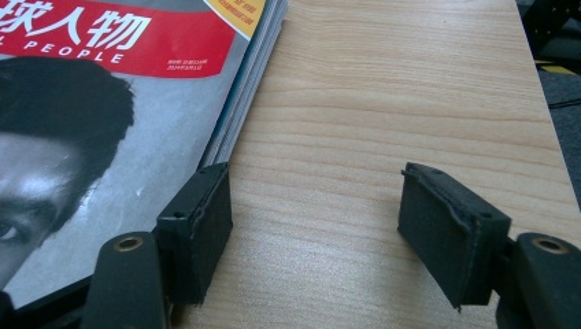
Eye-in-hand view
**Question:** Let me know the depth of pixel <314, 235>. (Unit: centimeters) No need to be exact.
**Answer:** Roughly 11 centimeters

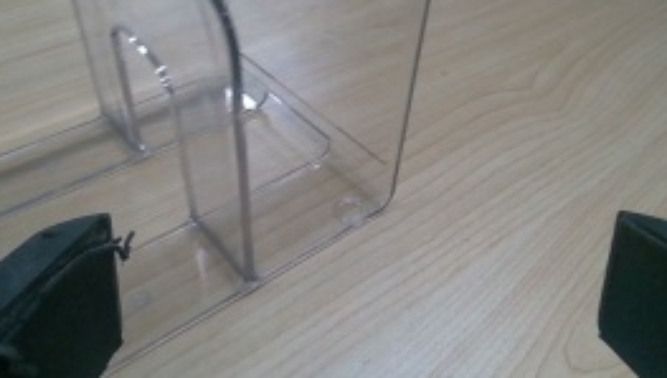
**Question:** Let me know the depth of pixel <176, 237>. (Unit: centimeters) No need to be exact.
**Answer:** Roughly 24 centimeters

